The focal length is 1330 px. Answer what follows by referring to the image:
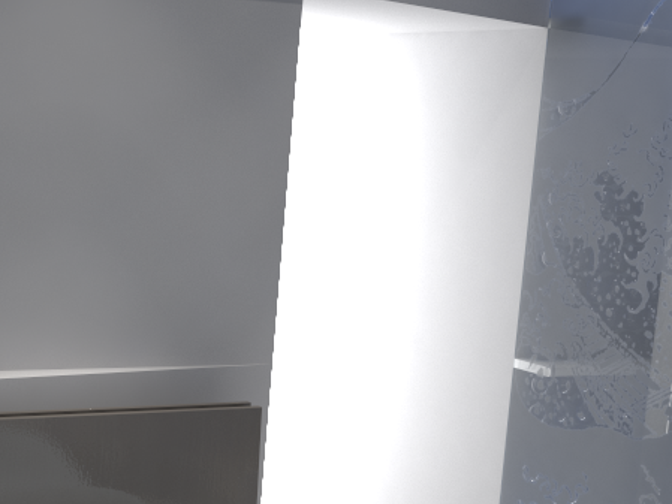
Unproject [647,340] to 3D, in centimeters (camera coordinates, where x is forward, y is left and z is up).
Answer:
(397, -93, -26)

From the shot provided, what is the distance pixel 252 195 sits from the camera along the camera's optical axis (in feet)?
12.5

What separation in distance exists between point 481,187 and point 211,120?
126 centimetres

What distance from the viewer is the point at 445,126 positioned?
481 cm

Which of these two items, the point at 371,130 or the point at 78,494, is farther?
the point at 371,130

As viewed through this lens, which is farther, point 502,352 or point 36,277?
point 502,352

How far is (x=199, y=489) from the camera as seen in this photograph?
356 cm

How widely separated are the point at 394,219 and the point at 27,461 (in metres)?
2.12

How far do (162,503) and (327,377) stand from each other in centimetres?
193

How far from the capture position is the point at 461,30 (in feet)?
15.5

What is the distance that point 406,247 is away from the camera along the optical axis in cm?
498

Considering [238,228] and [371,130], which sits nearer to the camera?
[238,228]

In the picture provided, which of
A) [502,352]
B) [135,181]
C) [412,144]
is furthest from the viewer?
[412,144]

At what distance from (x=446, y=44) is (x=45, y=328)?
200 cm

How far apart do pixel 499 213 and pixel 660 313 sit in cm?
81

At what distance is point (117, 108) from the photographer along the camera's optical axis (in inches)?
140

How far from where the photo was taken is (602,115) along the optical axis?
13.6ft

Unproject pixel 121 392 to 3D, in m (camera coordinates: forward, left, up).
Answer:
(3.59, 0.58, -0.38)

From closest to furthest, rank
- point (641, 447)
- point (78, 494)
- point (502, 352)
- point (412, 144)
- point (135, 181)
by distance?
point (78, 494)
point (135, 181)
point (641, 447)
point (502, 352)
point (412, 144)

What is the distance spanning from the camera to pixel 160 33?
11.8 ft

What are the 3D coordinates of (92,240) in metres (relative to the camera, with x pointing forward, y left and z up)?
(3.55, 0.66, 0.03)

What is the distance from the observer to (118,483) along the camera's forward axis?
3423 millimetres

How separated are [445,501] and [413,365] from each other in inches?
20.3
